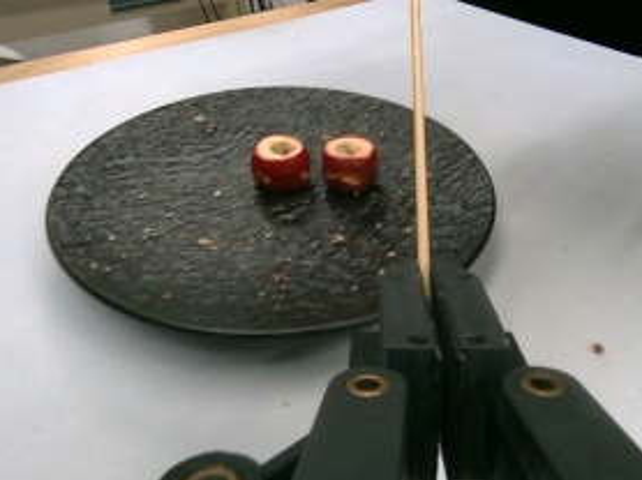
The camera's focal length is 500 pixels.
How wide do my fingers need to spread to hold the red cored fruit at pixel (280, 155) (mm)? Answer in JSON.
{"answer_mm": 28}

